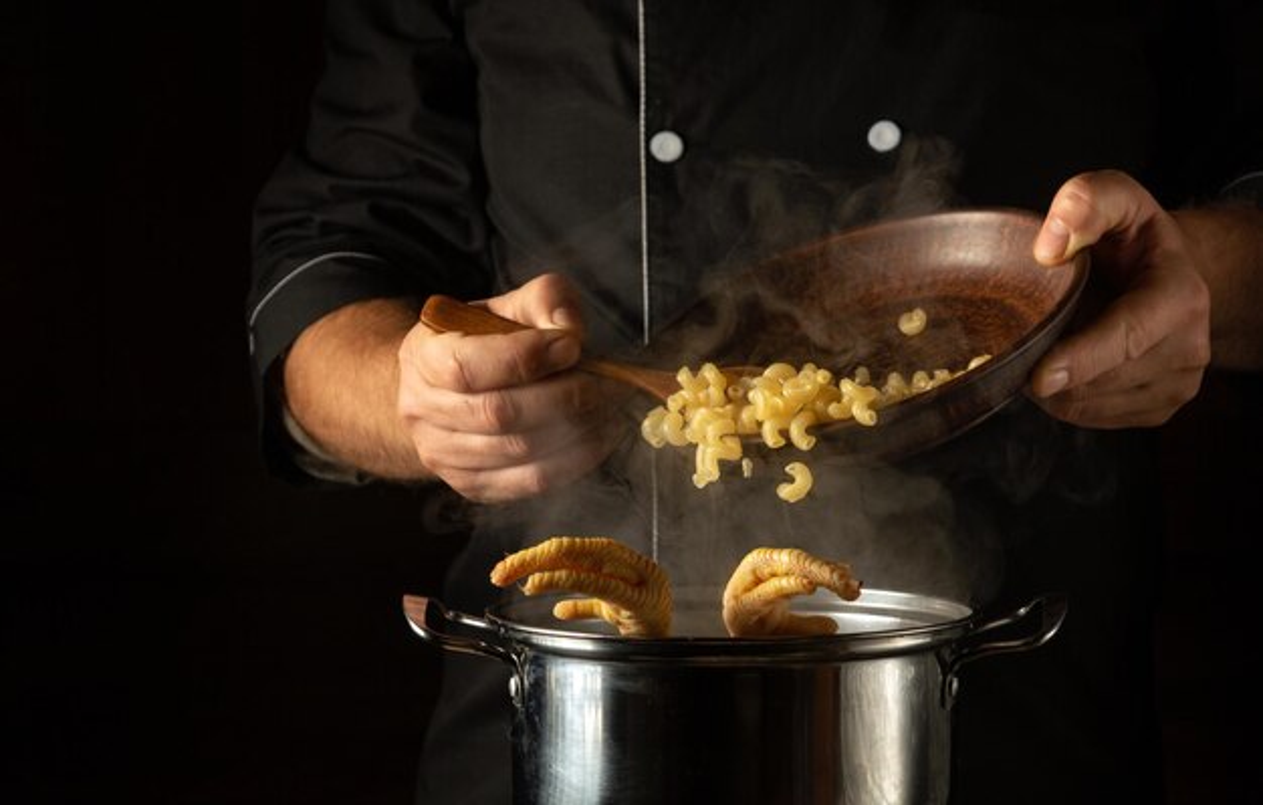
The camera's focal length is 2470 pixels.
(1) Is the wooden spoon near (495,323) nearer the camera than the pot rim near (753,650), or is it the reverse?
Solution: the pot rim
(2) Give an estimate of the overall length of the pot rim near (753,650). Say it as you would aloud.
Solution: twenty-two centimetres
